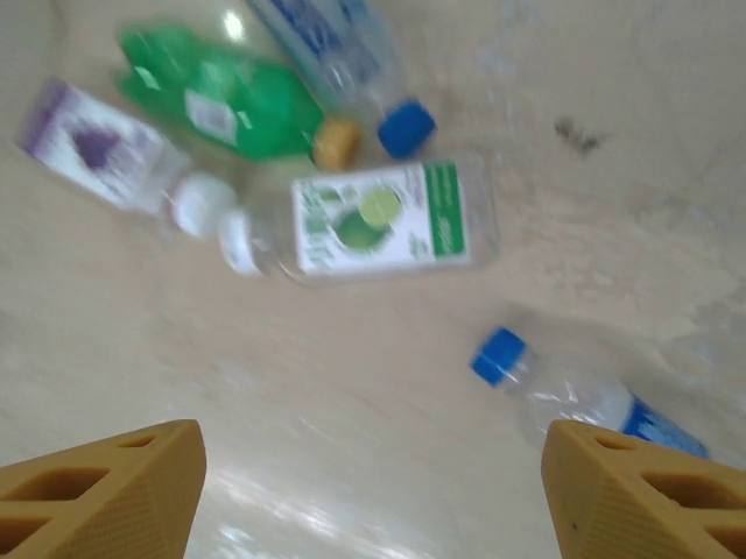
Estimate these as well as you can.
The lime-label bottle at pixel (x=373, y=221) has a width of 58 mm.
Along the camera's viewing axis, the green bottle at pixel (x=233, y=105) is 257 mm out.
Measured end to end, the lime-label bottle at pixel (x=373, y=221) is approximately 155 mm.
